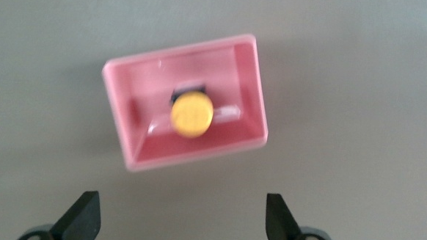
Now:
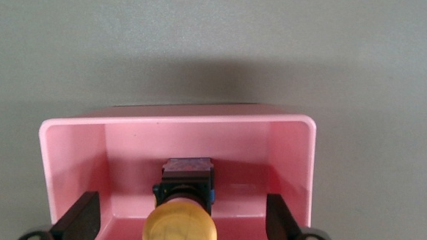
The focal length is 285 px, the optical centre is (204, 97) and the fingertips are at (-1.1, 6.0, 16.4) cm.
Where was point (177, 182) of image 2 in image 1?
[185, 90]
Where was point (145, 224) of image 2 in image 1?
[172, 109]
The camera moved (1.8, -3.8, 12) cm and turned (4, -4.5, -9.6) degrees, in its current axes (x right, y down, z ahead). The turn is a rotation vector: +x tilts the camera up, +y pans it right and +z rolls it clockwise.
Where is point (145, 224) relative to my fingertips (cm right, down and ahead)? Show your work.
Same point in image 1: (172, 109)
Lens distortion: small
With the camera's turn undone = (172, 109) rotated by (-4, 4.5, 9.6) degrees = (191, 125)
Disparity in y = 125 - 224 = -99 px
Pixels from centre = 125 - 97 = 28 px
Depth = (focal length × move down - pixels from centre × move ahead) / disparity = (285 × (-3.8) - 28 × 12) / (-99) = (-1083 - 336) / (-99) = -1419 / (-99) = 14.3 cm
Right of the camera = (x - centre x) × depth / focal length = (145 - 204) × 14.3 / 285 = -3.0 cm
Down from the camera = (y - centre y) × depth / focal length = (224 - 97) × 14.3 / 285 = 6.4 cm
From the fingertips = (right, down, depth) - fingertips = (-3.0, 6.4, 14.3) - (-1.1, 6.0, 16.4) = (-1.9, 0.4, -2.1) cm
Between the fingers? yes
